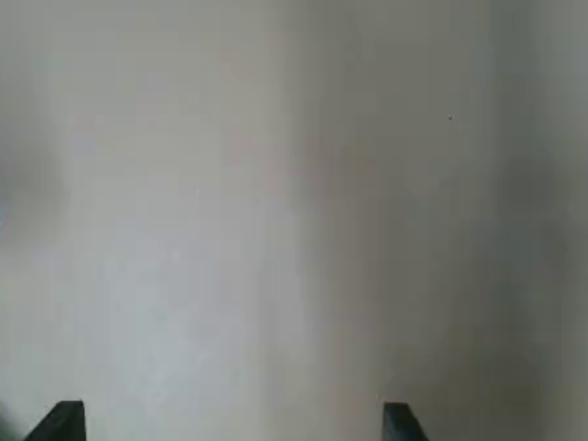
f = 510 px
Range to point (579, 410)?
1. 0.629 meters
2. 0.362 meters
1.
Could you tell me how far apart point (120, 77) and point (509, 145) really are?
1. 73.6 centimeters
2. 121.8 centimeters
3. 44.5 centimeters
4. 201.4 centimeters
3.
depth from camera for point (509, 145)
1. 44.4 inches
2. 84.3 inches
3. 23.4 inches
3.
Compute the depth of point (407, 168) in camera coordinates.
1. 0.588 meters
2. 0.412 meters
1.
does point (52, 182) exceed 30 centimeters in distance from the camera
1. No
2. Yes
2.
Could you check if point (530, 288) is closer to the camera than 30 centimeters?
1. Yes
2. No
2.
